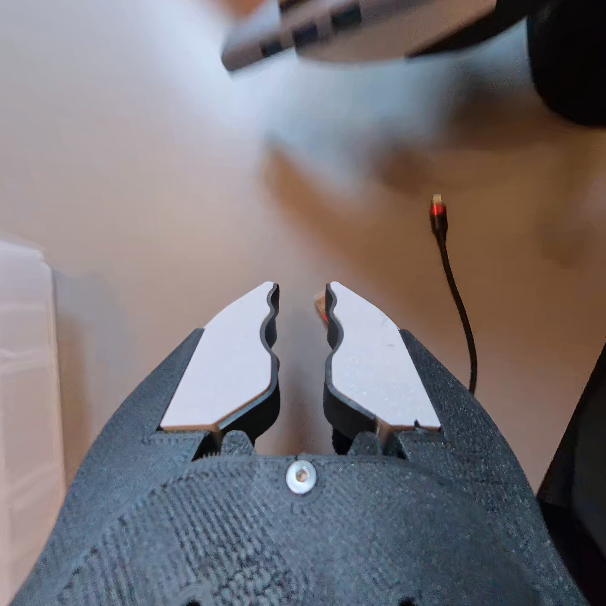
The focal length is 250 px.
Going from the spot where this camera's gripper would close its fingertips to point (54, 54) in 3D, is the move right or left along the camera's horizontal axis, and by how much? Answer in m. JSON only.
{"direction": "left", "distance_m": 0.177}

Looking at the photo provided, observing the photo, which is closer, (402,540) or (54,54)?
(402,540)

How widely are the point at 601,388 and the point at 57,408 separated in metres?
0.362

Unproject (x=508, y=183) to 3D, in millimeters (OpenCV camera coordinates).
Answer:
(150, -87, 185)

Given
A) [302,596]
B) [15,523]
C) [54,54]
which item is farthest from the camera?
[54,54]

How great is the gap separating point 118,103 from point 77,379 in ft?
0.646

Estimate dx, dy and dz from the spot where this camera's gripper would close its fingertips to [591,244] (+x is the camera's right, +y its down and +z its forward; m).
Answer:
(0.210, -0.033, 0.041)

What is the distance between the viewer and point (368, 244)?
0.600 ft

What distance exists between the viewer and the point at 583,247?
0.606ft

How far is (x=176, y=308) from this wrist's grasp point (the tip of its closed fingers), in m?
0.096

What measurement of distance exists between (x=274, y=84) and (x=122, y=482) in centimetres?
23.7

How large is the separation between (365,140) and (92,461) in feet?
0.722

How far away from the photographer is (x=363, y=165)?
184 millimetres

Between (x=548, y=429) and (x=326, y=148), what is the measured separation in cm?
25.6

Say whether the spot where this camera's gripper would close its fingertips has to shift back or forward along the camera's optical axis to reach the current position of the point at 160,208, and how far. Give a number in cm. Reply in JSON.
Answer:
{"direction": "forward", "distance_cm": 3.6}

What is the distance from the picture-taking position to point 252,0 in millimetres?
185

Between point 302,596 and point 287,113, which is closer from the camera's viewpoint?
point 302,596

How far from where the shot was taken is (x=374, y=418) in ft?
0.212

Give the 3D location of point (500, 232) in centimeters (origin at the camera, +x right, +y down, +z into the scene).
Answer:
(14.3, -5.1, 18.4)

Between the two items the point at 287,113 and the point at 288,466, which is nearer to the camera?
the point at 288,466

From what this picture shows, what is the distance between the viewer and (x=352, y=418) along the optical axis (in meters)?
0.069

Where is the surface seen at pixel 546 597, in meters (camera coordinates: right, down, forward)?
(0.037, 0.045, 0.038)

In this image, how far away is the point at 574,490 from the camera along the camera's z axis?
0.176 meters

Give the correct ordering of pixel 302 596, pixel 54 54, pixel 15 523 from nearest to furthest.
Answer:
pixel 302 596, pixel 15 523, pixel 54 54

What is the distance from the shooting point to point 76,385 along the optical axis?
0.176 metres

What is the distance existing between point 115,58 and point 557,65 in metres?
0.309

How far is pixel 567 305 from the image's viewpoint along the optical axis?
18.4cm
